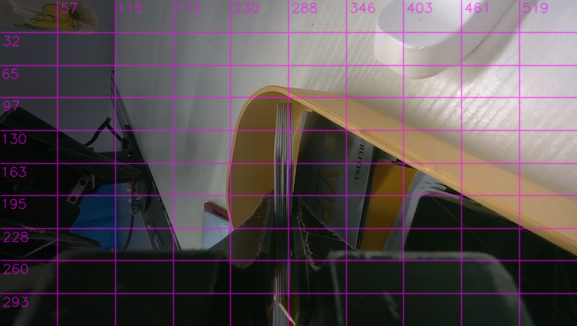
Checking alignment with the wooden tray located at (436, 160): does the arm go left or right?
right
